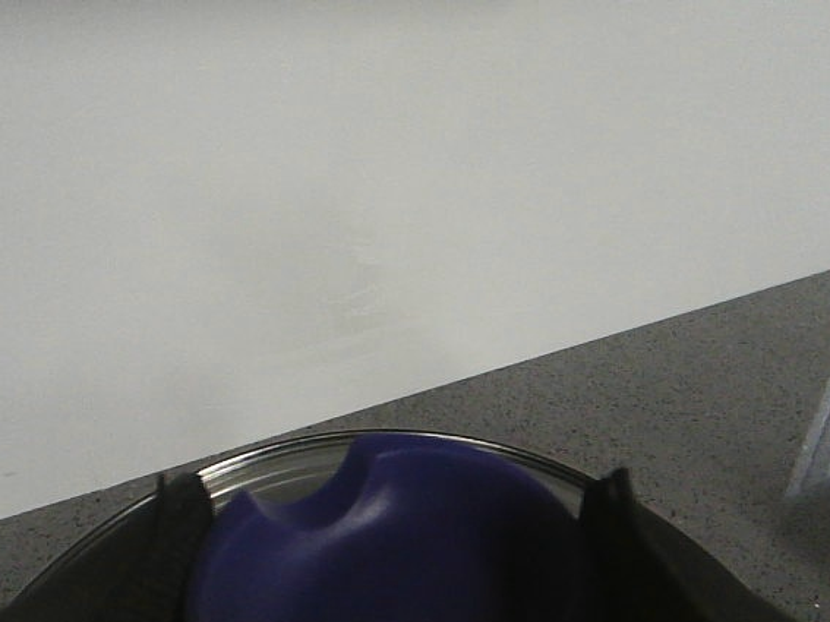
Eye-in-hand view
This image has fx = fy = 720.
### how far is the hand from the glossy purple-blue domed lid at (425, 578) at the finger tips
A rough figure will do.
Straight-line range from the fingertips to the glossy purple-blue domed lid at (425, 578): 1 cm.

